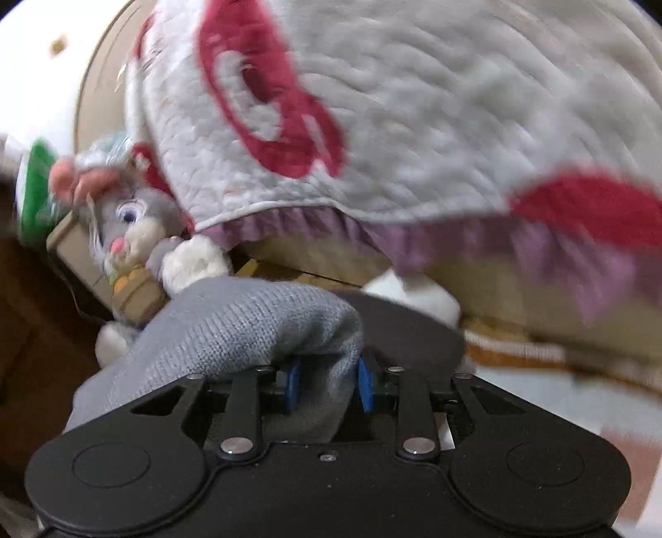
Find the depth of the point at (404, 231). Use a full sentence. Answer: In camera coordinates, the point at (404, 231) has a depth of 23.1 cm.
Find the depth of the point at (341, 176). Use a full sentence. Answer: In camera coordinates, the point at (341, 176) has a depth of 22.6 cm.
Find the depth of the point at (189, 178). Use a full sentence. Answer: In camera coordinates, the point at (189, 178) has a depth of 42.9 cm.
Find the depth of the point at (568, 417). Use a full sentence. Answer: In camera coordinates, the point at (568, 417) has a depth of 17.5 cm.
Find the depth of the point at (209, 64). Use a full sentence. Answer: In camera coordinates, the point at (209, 64) has a depth of 23.8 cm.
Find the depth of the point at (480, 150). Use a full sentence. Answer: In camera coordinates, the point at (480, 150) has a depth of 15.0 cm.
